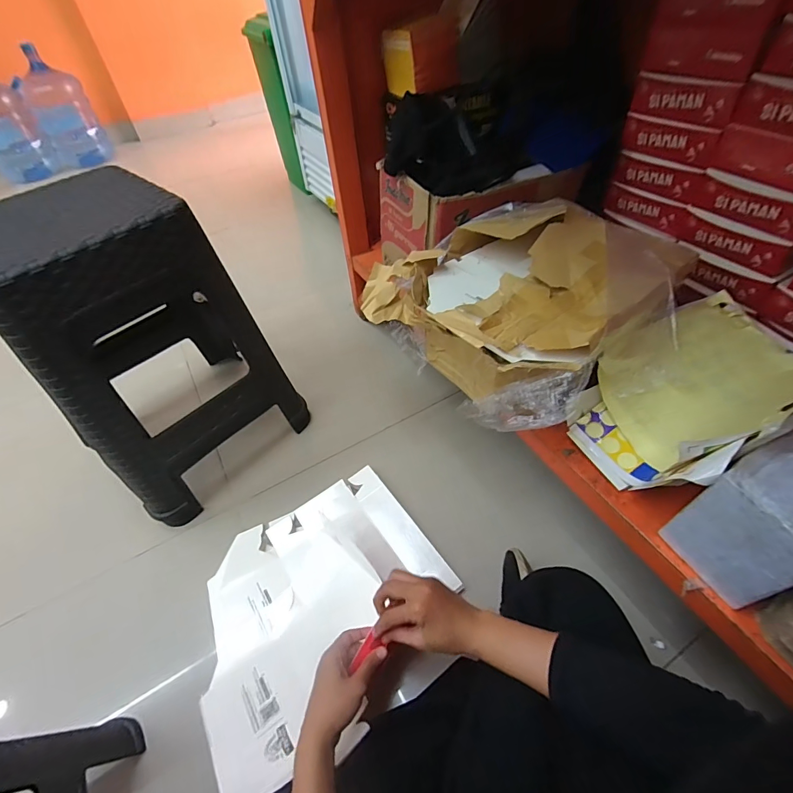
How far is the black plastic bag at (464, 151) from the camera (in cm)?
73.5
